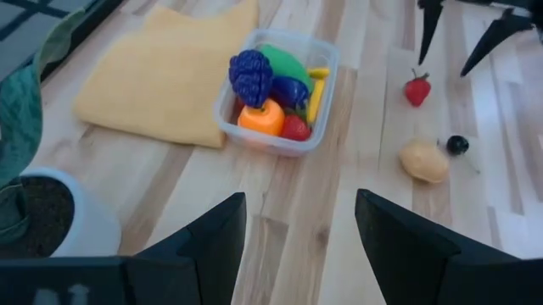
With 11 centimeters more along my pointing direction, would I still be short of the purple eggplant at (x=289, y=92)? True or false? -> true
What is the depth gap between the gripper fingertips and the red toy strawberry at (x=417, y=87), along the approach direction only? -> Around 0.29 meters forward.
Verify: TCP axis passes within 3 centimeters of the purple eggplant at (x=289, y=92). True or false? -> true
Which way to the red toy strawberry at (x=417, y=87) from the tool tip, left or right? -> Right for the red toy strawberry at (x=417, y=87).
